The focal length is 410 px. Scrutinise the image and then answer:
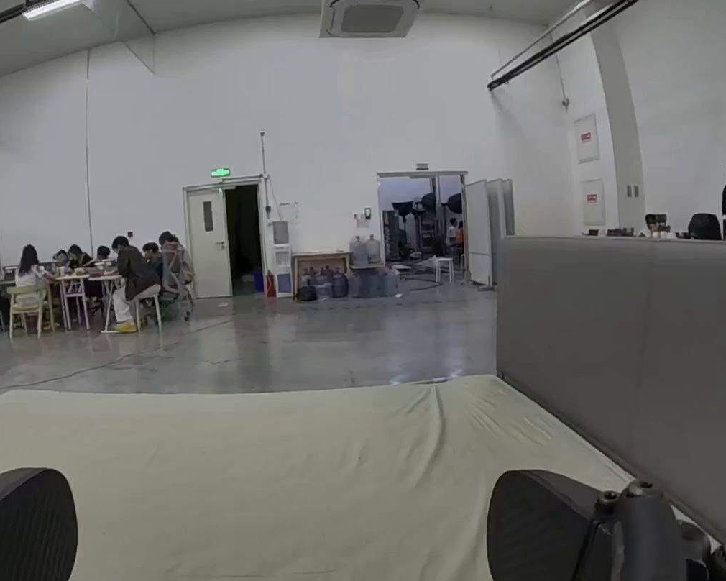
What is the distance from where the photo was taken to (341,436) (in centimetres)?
106.4

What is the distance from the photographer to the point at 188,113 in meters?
6.35

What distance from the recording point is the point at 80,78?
586.4 cm

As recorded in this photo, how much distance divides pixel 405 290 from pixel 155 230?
179.55 inches

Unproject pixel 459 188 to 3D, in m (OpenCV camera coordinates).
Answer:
(1.877, -1.907, 7.538)

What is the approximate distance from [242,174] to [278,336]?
11.823 ft

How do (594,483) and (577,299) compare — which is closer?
(594,483)

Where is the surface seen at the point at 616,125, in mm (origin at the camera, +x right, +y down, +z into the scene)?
(4624, -2792, 6092)

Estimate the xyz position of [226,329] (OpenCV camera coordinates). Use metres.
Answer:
(-1.602, 0.474, 4.632)

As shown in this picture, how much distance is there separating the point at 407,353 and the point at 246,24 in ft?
21.42

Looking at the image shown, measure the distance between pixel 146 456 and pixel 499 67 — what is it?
332.22 inches

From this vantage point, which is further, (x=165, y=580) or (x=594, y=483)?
(x=594, y=483)

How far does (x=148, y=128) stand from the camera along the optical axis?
20.540 ft

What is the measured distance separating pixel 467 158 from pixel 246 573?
7535 mm

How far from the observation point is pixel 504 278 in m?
1.38

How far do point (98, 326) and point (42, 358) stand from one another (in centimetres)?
166.1

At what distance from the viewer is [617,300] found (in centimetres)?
83.2

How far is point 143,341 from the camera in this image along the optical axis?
4037 millimetres

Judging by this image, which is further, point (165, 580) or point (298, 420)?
point (298, 420)

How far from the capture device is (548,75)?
281.84 inches

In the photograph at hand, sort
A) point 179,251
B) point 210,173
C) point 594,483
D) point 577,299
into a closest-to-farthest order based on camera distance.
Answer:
point 594,483 → point 577,299 → point 179,251 → point 210,173

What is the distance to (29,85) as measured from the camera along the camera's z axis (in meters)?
5.65

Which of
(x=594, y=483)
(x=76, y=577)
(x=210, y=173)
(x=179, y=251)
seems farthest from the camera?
(x=210, y=173)
